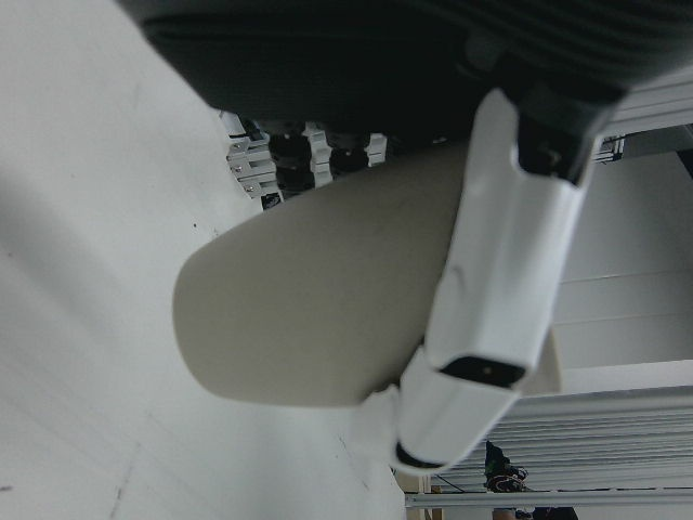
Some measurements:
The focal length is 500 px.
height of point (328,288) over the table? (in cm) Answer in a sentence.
Measured up from the table, point (328,288) is at 23.8 cm.
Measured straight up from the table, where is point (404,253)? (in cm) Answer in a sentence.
Measured up from the table, point (404,253) is at 25.7 cm.
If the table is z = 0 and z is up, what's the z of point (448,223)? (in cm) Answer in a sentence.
Relative to the table, the height of point (448,223) is 26.7 cm.
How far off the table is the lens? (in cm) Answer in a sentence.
The lens's height over the table is 27.1 cm.
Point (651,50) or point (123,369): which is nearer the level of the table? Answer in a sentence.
Of point (651,50) and point (123,369), point (123,369) is lower.
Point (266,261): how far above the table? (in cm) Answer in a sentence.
Measured up from the table, point (266,261) is at 22.2 cm.
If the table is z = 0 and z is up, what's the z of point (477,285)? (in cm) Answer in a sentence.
Relative to the table, the height of point (477,285) is 27.1 cm.
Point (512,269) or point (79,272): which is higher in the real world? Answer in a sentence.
The one that's higher is point (512,269).
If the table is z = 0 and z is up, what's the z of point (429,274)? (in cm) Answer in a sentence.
Measured up from the table, point (429,274) is at 26.2 cm.
